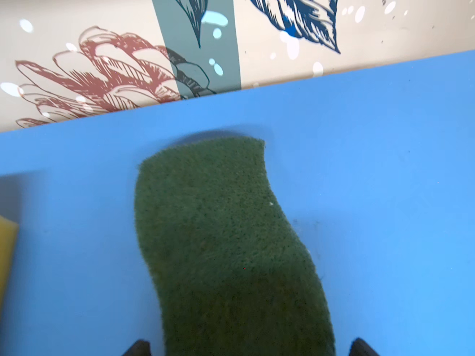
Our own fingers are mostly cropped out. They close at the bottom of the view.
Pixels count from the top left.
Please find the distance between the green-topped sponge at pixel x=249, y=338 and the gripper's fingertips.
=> 0.5 cm
